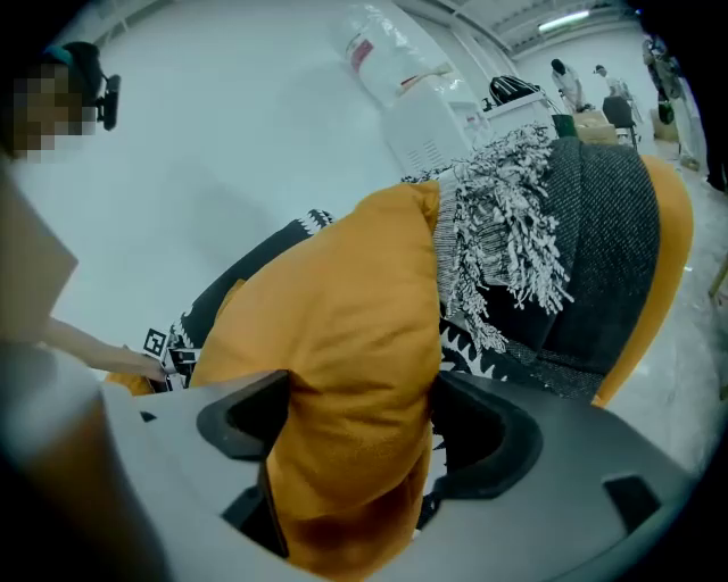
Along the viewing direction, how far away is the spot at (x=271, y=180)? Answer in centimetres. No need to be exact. 47 cm
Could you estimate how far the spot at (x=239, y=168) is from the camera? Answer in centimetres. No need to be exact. 42 cm
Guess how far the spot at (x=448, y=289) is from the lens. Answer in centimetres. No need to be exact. 13 cm
